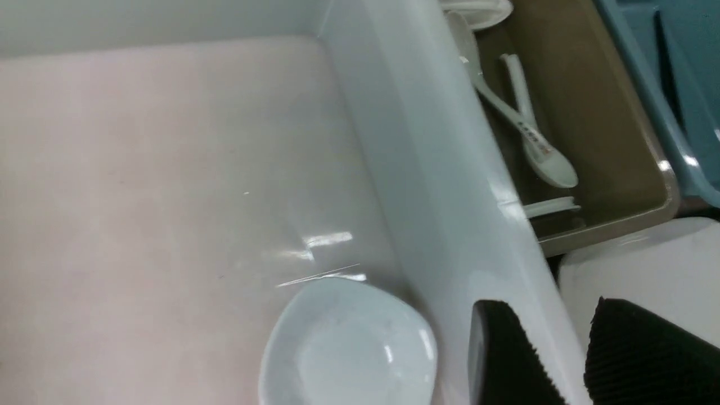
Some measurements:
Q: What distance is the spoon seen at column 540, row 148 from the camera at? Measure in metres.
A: About 0.497 m.
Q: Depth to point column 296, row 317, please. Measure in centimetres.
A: About 37.9 cm from the camera.
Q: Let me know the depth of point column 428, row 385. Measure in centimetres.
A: It's about 38.0 cm away.
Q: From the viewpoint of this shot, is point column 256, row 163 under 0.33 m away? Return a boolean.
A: False
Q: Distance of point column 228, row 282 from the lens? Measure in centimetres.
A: Point column 228, row 282 sits about 38.8 cm away.
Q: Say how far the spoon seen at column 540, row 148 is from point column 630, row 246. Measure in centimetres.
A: It comes to 13.6 cm.
